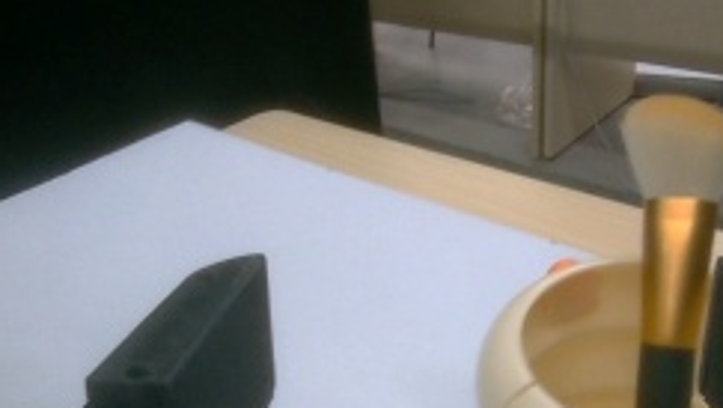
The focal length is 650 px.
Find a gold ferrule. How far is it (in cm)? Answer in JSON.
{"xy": [679, 218], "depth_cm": 19.3}
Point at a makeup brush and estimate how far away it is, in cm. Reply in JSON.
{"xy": [685, 138], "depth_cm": 19.0}
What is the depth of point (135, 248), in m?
0.431
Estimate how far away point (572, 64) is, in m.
1.735
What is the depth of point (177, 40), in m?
1.107
